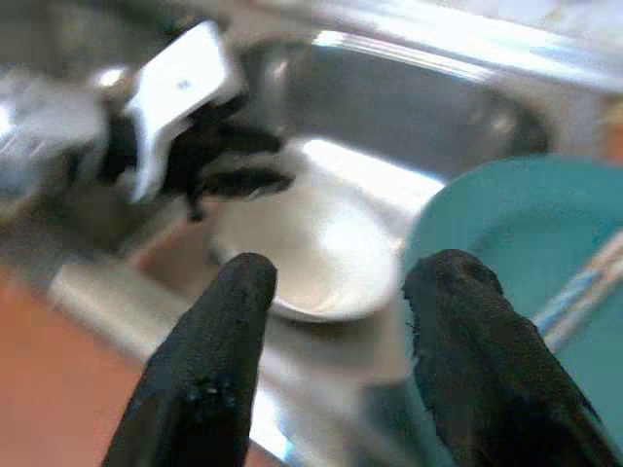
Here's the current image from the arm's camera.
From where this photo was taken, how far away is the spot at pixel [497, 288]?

Approx. 8.3 centimetres.

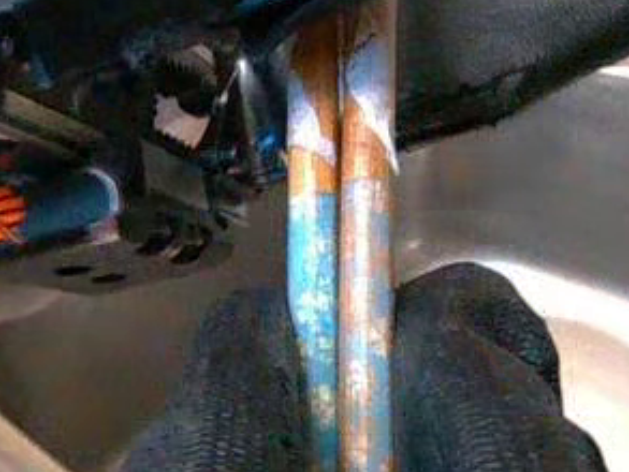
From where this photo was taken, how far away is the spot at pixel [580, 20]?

Approx. 12.6 centimetres.

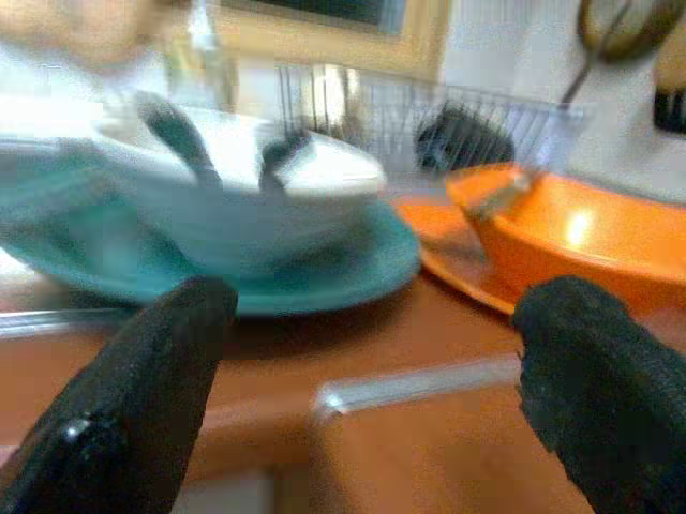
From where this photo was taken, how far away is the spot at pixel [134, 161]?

Approx. 17.3 centimetres.

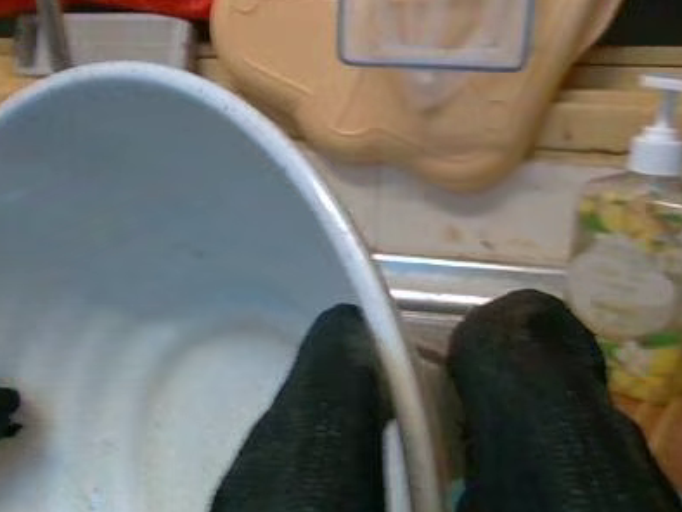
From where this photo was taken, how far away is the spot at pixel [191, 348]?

Approx. 17.6 centimetres.

